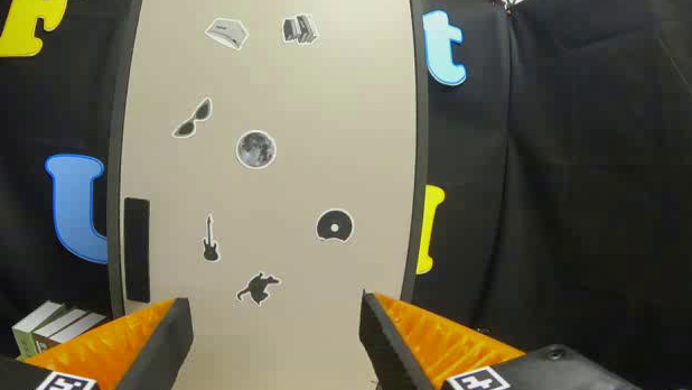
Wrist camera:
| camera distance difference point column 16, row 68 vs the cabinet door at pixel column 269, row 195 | 6 inches. |
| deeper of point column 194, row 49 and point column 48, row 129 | Point column 48, row 129. |
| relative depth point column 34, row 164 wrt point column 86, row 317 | 7 inches. |
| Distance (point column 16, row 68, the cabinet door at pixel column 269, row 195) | 32 inches. |
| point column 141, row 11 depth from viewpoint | 14 inches. |
